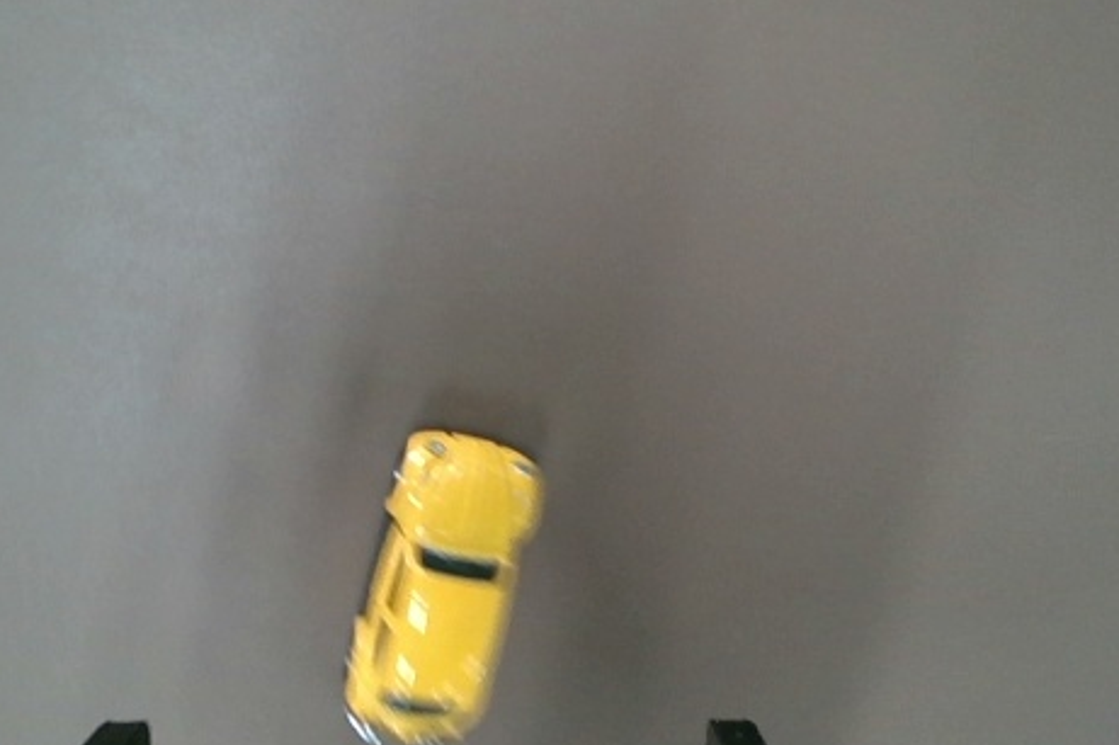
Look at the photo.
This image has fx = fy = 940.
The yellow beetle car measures 1.8 inches across.
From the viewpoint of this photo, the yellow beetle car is 11.7 inches away.
